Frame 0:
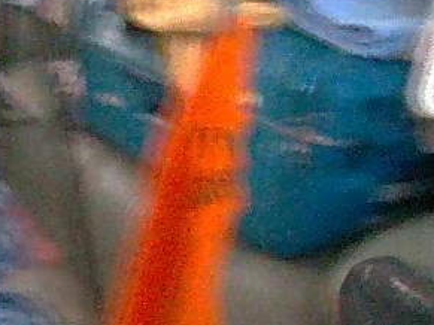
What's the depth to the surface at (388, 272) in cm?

9.6

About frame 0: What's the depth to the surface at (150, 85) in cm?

89.8

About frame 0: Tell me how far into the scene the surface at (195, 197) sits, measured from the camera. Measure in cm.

39.9

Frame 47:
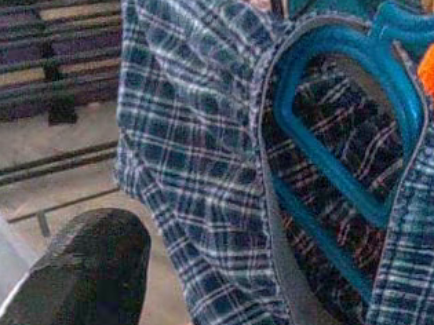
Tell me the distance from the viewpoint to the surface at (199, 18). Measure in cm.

22.8

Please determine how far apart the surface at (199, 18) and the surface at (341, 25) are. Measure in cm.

5.7

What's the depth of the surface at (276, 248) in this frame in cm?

22.1

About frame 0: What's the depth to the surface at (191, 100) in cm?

40.1

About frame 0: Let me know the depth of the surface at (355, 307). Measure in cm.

10.0

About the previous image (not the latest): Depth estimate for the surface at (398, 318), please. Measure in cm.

8.7

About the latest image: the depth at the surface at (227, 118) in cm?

23.4

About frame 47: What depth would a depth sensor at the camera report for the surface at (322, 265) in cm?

24.1

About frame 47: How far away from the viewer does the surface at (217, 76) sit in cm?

22.9

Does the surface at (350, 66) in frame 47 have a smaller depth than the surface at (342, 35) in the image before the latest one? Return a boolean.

True

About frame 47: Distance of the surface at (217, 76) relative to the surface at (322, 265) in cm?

9.3

